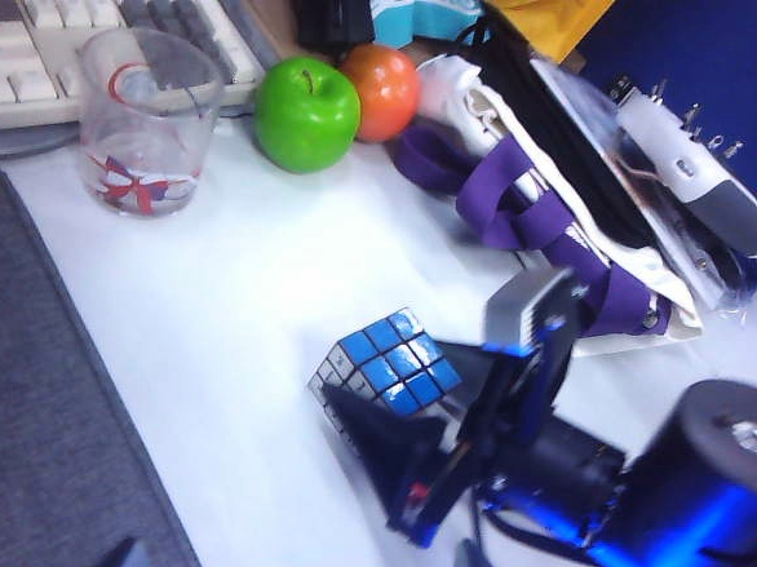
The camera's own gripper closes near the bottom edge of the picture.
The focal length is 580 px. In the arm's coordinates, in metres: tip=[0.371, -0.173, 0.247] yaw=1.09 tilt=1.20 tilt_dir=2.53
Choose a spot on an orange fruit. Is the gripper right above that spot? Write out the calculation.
Orange fruit: pixel (381, 91)
Spot straight below the gripper: below the image
Error right in the image ≈ 0.077 m
Error up in the image ≈ 0.402 m
Image right, in the arm's axes = (cos(yaw), sin(yaw)) = (cos(1.09), sin(1.09)) = (0.462, 0.887)
Image up, in the arm's axes = (-sin(yaw), cos(yaw)) = (-0.887, 0.462)
Move = error right * image right + error up * image up = 0.077 * (0.462, 0.887) + 0.402 * (-0.887, 0.462) = (-0.321, 0.254) m
Target = tip + move = (0.371, -0.173) + (-0.321, 0.254) = (0.050, 0.081) m
Distance to move = sqrt((-0.321)^2 + 0.254^2) = 0.409 m
Lined up (within 0.02 m)? 0.409 >= 0.02, so no
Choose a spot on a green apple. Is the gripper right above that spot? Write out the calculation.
Green apple: pixel (306, 115)
Spot straight below the gripper: below the image
Error right in the image ≈ 0.019 m
Error up in the image ≈ 0.342 m
Image right, in the arm's axes = (cos(yaw), sin(yaw)) = (cos(1.09), sin(1.09)) = (0.462, 0.887)
Image up, in the arm's axes = (-sin(yaw), cos(yaw)) = (-0.887, 0.462)
Move = error right * image right + error up * image up = 0.019 * (0.462, 0.887) + 0.342 * (-0.887, 0.462) = (-0.295, 0.175) m
Target = tip + move = (0.371, -0.173) + (-0.295, 0.175) = (0.076, 0.002) m
Distance to move = sqrt((-0.295)^2 + 0.175^2) = 0.343 m
Lined up (within 0.02 m)? 0.343 >= 0.02, so no
